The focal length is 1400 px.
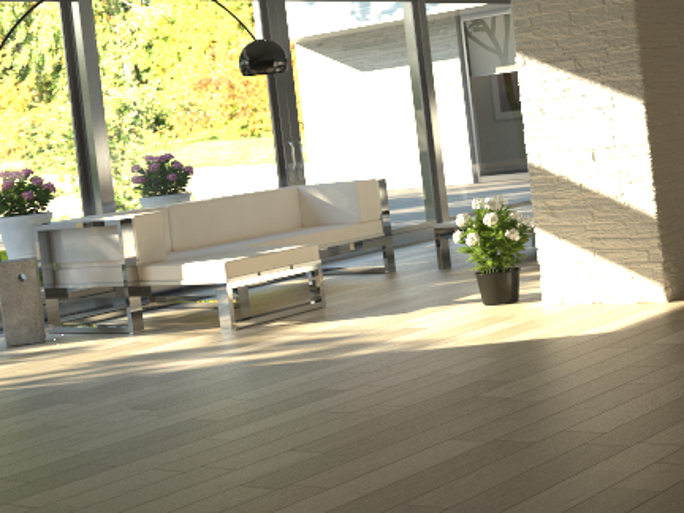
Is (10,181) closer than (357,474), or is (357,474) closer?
(357,474)

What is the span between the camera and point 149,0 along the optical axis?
9.71m

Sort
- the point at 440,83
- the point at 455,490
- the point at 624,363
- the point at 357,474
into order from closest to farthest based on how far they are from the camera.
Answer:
1. the point at 455,490
2. the point at 357,474
3. the point at 624,363
4. the point at 440,83

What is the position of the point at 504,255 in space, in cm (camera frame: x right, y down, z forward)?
(84, -1, 727)

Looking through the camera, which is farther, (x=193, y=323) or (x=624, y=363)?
(x=193, y=323)

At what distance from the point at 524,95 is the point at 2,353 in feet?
10.3

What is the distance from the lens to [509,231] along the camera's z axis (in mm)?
7214

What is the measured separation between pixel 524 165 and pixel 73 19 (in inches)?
219

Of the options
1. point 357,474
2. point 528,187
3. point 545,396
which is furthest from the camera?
point 528,187

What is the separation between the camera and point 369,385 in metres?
5.41

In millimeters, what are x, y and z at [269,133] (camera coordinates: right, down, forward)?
(-545, -931, 10601)

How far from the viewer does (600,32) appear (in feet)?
22.0

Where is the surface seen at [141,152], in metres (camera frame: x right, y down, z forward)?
(-1.37, -0.71, 9.62)

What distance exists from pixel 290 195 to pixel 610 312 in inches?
140

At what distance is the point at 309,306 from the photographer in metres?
7.98

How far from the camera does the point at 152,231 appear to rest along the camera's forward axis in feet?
26.3

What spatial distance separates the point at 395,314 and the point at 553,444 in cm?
333

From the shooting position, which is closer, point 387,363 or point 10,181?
point 387,363

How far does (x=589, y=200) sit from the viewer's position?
6.88 meters

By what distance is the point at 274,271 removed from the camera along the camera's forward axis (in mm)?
7768

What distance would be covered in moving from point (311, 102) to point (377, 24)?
113cm

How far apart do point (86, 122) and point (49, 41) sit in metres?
0.58

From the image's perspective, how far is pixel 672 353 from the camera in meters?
5.33
